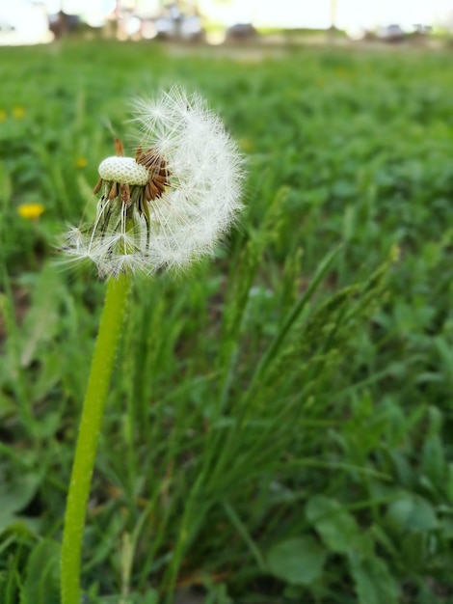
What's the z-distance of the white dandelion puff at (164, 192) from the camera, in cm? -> I'd estimate 23.2 cm.
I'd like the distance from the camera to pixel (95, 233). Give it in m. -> The camera is 0.232 m from pixel (95, 233).
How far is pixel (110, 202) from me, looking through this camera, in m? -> Roughly 0.226 m from the viewpoint.
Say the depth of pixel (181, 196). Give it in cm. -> 24.0 cm or so.
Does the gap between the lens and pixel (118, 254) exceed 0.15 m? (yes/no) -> Yes
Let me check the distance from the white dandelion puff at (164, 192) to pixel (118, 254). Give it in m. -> About 0.017 m, straight-line.
